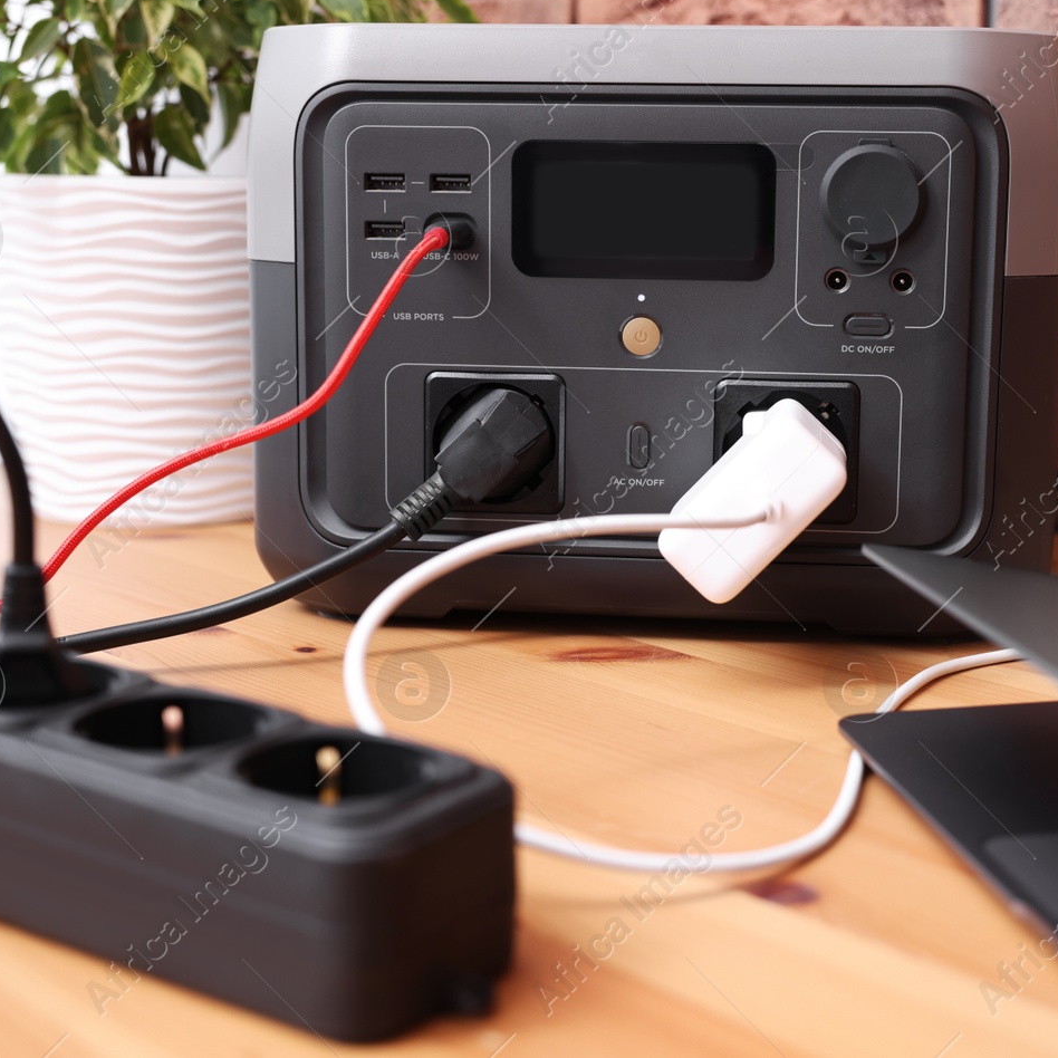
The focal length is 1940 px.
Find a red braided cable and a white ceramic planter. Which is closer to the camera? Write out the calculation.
Red braided cable: at (232, 441), depth ≈ 61.3 cm
White ceramic planter: at (127, 339), depth ≈ 79.7 cm
Depths: 61.3 < 79.7
Closer: red braided cable
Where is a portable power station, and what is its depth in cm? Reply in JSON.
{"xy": [663, 296], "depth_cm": 62.9}
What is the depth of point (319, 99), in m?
0.633
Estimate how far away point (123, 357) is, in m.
0.799
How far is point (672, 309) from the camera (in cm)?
62.9
